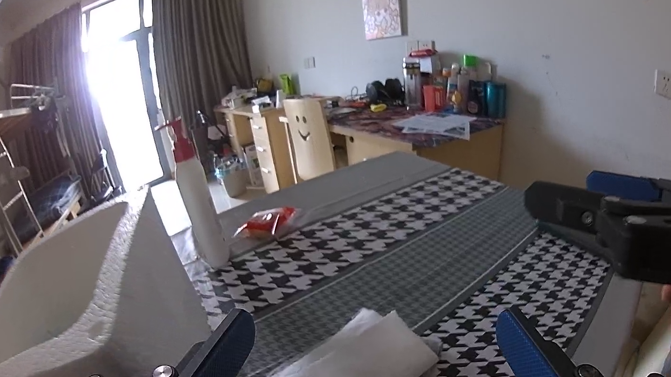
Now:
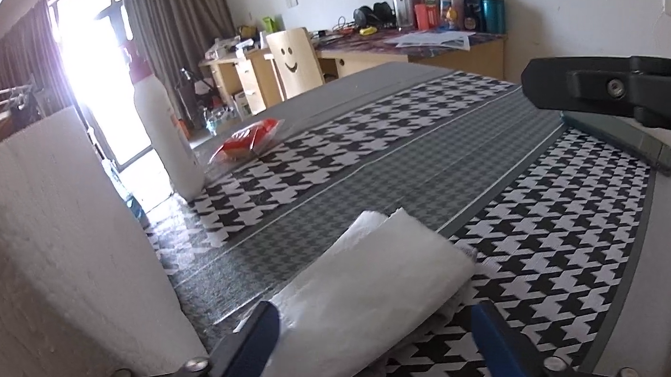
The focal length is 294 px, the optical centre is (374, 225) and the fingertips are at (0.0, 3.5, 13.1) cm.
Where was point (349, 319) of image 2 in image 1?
out of view
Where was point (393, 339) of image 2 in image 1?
out of view
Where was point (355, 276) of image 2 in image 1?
[355, 355]
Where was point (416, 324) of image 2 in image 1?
out of view
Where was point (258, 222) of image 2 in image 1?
[279, 302]
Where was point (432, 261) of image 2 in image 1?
[409, 351]
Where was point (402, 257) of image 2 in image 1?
[389, 345]
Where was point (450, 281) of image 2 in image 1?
[418, 367]
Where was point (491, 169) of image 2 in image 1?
[466, 275]
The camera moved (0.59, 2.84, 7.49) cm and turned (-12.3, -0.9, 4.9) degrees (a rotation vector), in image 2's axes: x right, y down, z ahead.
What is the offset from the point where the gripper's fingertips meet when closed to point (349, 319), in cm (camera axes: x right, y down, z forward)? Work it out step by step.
Match in image 1: out of view, so can't triangulate
Depth by eye ≈ 11.8 cm
Right of the camera ≈ -1.1 cm
Down from the camera ≈ 3.9 cm
Offset = (right, down, depth) − fingertips = (-1.1, 3.9, 11.8) − (0.0, 3.5, 13.1) = (-1.1, 0.4, -1.3) cm
Between the fingers? yes
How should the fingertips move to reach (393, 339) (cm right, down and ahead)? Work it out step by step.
Match in image 1: out of view, so can't triangulate
Depth by eye ≈ 11.9 cm
Right of the camera ≈ 0.8 cm
Down from the camera ≈ 4.9 cm
Offset = (right, down, depth) − fingertips = (0.8, 4.9, 11.9) − (0.0, 3.5, 13.1) = (0.8, 1.4, -1.2) cm
Between the fingers? maybe
